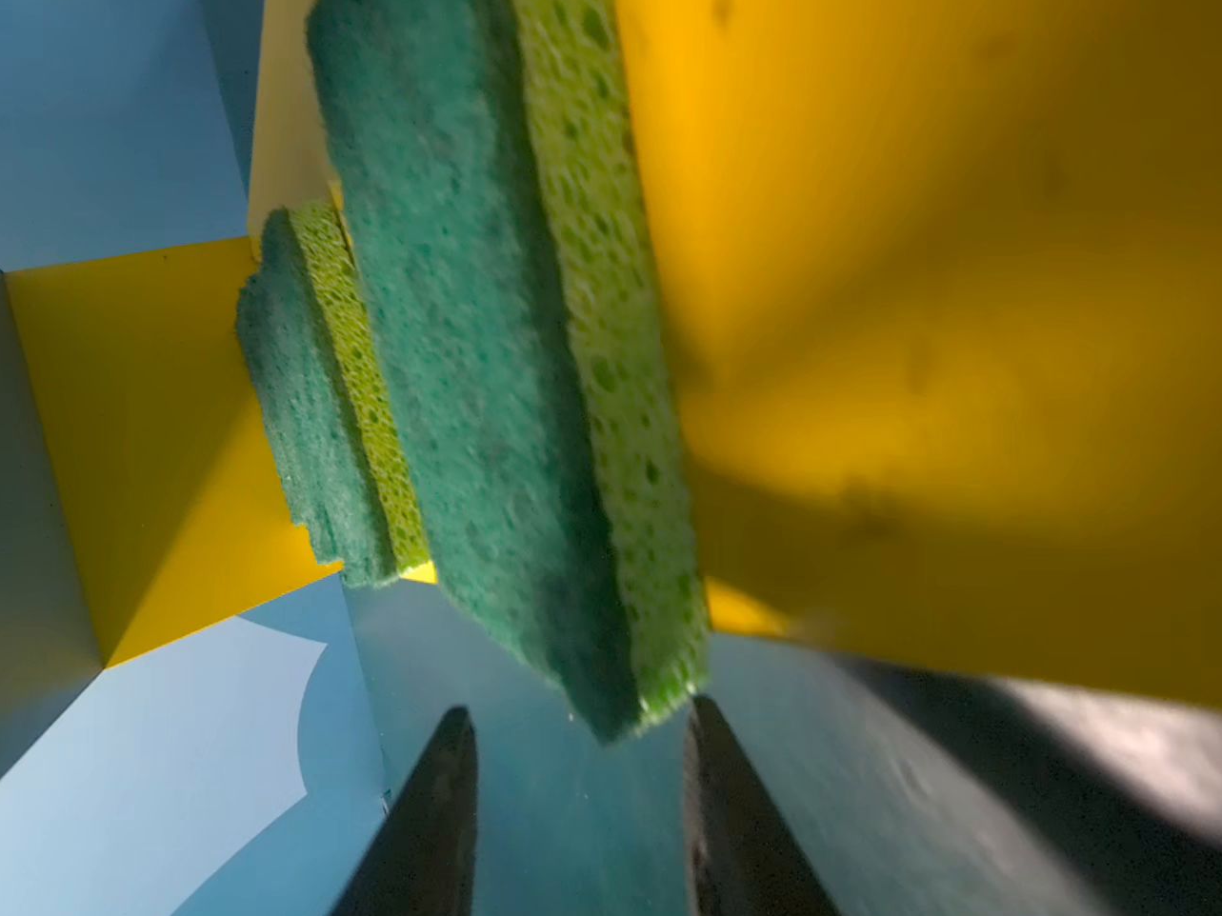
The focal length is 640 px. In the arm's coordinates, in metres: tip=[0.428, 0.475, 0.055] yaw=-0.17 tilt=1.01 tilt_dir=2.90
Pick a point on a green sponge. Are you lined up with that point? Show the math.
Green sponge: at (538, 446)
Going straight down, the gripper lands at: (588, 714)
Offset right in the image ≈ -0.011 m
Offset up in the image ≈ 0.039 m
Image right, in the arm's axes = (cos(yaw), sin(yaw)) = (cos(-0.17), sin(-0.17)) = (0.986, -0.169)
Image up, in the arm's axes = (-sin(yaw), cos(yaw)) = (0.169, 0.986)
Move = offset right × image right + offset up × image up = -0.011 × (0.986, -0.169) + 0.039 × (0.169, 0.986) = (-0.004, 0.040) m
New position = tip + move = (0.428, 0.475) + (-0.004, 0.040) = (0.424, 0.515) m
Distance to move = √((-0.004)² + 0.040²) = 0.040 m
Lined up (within 0.02 m)? 0.040 ≥ 0.02, so no
